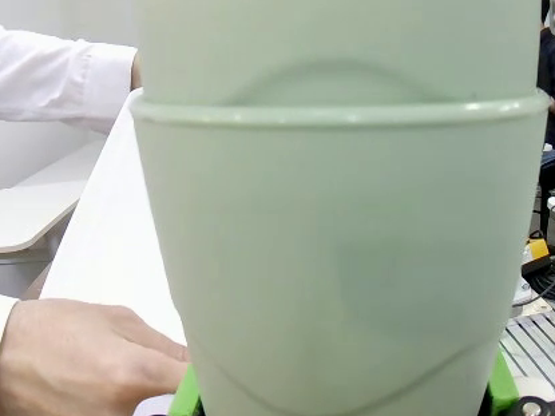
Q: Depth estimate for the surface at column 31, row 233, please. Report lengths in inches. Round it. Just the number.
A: 42
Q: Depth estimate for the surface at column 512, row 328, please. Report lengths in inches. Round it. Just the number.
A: 30
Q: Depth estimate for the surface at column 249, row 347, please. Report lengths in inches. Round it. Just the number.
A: 3
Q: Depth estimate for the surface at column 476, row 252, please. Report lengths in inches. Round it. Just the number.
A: 3
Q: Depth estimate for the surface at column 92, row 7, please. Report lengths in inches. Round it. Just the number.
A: 121
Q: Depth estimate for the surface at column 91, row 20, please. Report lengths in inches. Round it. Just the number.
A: 122
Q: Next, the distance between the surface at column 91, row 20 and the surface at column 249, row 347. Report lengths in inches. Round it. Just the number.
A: 140
